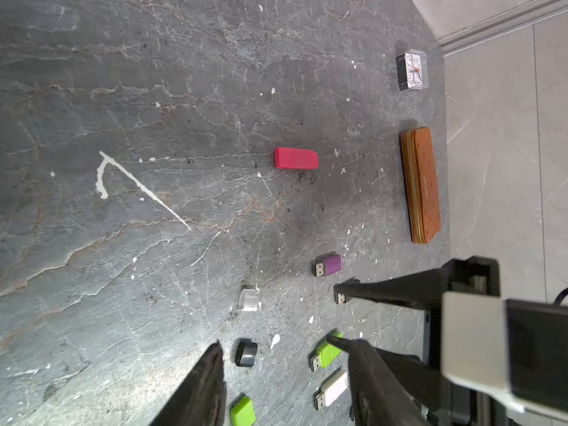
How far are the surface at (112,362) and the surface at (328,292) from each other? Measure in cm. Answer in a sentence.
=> A straight line from the surface at (112,362) to the surface at (328,292) would be 21.1 cm long.
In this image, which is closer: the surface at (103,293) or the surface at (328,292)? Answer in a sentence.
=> Weighing the surface at (103,293) against the surface at (328,292) for camera distance, the nearer is the surface at (103,293).
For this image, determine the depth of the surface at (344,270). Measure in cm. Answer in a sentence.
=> Measured from the camera, the surface at (344,270) is 33.4 cm away.
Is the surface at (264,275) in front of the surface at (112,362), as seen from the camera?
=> no
